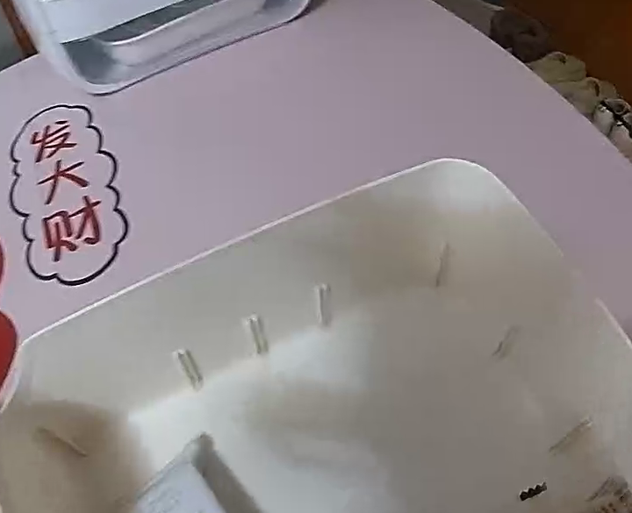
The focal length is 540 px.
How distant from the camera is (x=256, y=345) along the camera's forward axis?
0.27m

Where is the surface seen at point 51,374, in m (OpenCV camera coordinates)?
(-0.115, 0.048, 0.211)

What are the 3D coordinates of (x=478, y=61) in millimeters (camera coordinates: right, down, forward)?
(150, -184, 460)

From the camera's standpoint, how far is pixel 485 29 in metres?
1.91

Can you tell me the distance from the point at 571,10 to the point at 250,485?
1975 millimetres

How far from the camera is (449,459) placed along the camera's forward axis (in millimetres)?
244

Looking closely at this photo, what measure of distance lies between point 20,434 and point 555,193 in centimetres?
35.9

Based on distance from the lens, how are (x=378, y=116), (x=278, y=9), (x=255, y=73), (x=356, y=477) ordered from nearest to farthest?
(x=356, y=477) → (x=378, y=116) → (x=255, y=73) → (x=278, y=9)

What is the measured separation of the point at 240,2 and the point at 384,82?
0.15 m

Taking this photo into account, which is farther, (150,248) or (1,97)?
(1,97)

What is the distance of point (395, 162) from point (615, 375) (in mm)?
220

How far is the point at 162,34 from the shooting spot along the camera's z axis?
1.398 feet

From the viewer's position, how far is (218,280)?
226mm

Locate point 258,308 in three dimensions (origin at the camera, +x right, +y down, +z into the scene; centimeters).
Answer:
(-2.7, 2.4, 25.3)

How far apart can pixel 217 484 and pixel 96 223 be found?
0.20 metres

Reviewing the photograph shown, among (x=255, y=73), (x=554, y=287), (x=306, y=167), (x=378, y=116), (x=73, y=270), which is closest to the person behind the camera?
(x=554, y=287)

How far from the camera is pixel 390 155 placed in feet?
1.24

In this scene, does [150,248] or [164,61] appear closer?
[150,248]

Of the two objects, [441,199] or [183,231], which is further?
[183,231]

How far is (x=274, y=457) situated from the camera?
246mm

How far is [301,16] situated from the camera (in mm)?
515

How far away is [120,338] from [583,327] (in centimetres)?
19.8

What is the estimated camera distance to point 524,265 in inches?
9.33
